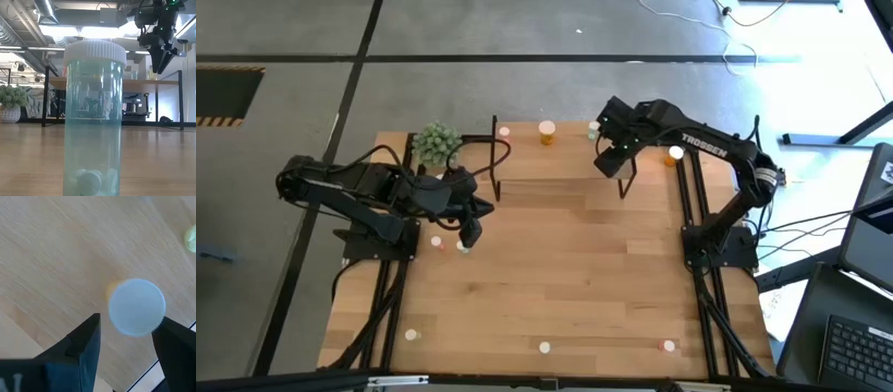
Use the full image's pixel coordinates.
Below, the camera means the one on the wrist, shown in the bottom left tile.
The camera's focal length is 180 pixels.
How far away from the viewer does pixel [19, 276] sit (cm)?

13.1

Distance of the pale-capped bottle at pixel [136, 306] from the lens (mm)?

75

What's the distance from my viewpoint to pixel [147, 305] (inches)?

3.0

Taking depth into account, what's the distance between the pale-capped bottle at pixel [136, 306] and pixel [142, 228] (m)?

0.077

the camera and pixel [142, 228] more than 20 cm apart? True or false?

false

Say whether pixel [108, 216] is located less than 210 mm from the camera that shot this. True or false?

true

